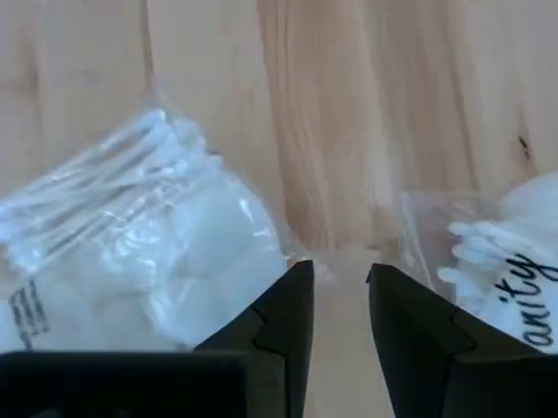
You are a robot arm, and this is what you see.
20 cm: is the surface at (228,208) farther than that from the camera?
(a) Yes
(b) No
(b) No
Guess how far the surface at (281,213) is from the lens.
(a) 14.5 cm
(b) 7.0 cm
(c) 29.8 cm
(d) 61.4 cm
(a) 14.5 cm
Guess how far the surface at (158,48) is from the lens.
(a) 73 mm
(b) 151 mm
(b) 151 mm
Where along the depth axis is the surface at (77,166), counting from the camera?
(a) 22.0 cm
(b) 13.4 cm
(b) 13.4 cm
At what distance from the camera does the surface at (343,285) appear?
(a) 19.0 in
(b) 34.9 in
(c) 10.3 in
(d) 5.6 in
(d) 5.6 in
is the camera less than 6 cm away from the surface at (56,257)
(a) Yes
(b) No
(b) No
